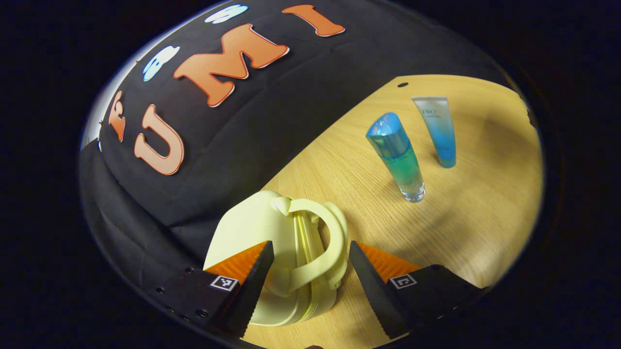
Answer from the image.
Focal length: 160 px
**Question:** How far into the scene is point x=194, y=206, counting from the camera? Tell me briefly.
**Answer:** The camera is 623 millimeters from point x=194, y=206.

**Question:** What distance separates point x=334, y=117 from the camera? Tell me briefly.
**Answer:** Depth: 630 millimeters.

**Question:** Can you tell how far the blue squeeze tube at x=439, y=131 is from the camera? Tell me briefly.
**Answer:** That's 149 millimeters.

